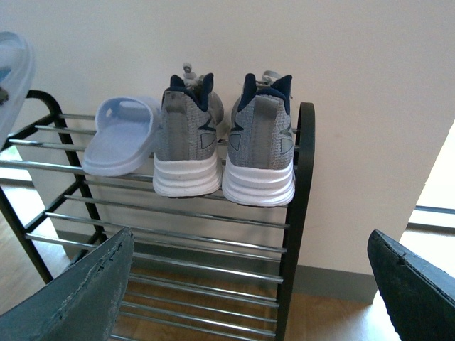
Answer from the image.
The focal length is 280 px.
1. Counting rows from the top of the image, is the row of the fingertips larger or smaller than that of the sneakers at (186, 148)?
The row number is larger for the fingertips.
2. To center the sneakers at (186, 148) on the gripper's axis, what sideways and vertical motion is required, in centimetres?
It's 5.2 cm to the left and 5.8 cm down.
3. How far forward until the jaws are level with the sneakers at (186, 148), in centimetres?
19.8 cm more.
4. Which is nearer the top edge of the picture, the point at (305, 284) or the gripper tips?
The gripper tips are nearer the top of the picture than the point at (305, 284).
